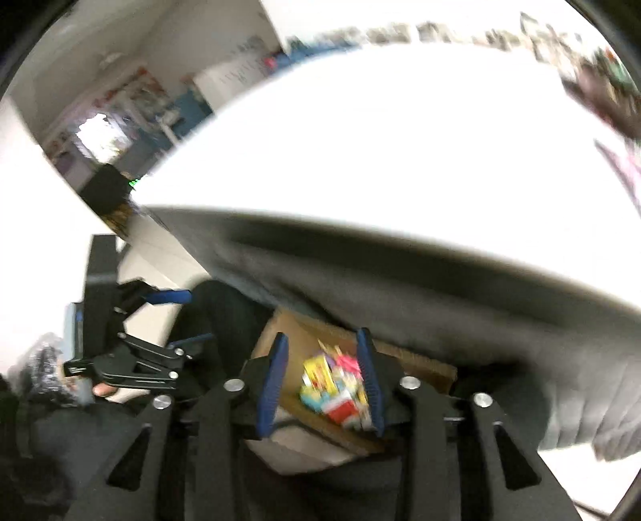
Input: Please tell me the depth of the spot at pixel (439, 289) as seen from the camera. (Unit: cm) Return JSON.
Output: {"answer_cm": 15.0}
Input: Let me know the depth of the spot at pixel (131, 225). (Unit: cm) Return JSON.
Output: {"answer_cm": 249.4}
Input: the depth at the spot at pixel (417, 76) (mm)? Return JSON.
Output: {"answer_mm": 252}
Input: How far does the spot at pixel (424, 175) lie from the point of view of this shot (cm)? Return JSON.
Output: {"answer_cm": 13.2}
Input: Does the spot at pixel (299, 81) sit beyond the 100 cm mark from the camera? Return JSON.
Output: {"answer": false}
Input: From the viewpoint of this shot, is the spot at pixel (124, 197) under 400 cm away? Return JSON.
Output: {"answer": true}
